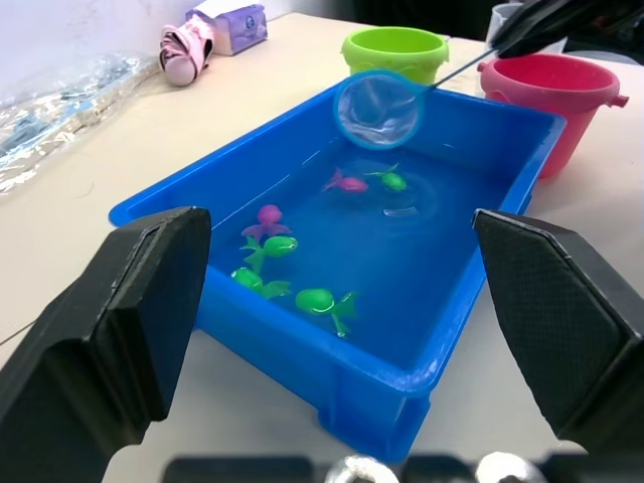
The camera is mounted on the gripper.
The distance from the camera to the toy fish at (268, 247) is 0.28 m.
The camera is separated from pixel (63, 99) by 0.49 m.
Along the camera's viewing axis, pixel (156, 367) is 0.06 m out.
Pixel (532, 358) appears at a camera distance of 0.07 m.
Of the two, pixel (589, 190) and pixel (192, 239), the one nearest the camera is pixel (192, 239).
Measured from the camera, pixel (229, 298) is 0.17 m away.
